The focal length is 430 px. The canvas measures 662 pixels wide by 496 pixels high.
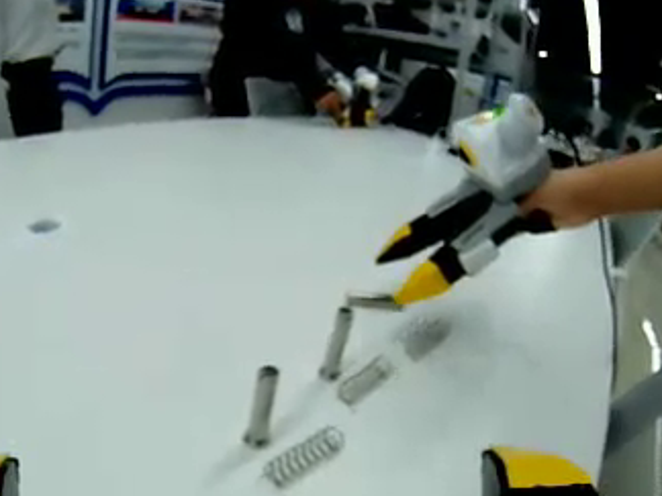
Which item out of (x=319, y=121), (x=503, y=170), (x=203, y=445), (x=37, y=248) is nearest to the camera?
(x=203, y=445)

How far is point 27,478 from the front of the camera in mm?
169

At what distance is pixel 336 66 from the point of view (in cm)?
160.3

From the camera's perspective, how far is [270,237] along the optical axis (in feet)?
1.726

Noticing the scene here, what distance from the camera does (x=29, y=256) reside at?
1.217ft

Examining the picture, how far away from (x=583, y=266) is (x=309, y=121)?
3.645 ft

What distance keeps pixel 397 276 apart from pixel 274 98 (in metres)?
1.208

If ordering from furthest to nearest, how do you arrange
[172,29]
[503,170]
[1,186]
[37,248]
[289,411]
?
[172,29] > [1,186] > [37,248] > [503,170] > [289,411]

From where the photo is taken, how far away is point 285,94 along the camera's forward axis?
1.545 m

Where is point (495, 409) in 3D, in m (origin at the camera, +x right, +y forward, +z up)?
(0.137, 0.316, -0.126)

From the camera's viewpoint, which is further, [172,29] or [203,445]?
[172,29]

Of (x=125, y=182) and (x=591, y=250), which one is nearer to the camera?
(x=125, y=182)

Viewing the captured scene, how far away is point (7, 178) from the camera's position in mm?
561

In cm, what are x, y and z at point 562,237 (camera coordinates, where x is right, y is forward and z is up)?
(48.9, 81.5, 2.3)

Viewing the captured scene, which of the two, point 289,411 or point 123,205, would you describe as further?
point 123,205

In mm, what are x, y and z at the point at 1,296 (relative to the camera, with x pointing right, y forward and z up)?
(-288, 300, -44)

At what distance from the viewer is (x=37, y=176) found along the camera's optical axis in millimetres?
590

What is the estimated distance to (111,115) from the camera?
2105mm

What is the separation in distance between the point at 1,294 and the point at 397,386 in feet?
1.150

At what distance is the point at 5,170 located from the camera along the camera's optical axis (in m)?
0.594

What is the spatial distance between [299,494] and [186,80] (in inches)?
103.98

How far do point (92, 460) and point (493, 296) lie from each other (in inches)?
17.71

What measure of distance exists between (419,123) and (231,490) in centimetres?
228.1
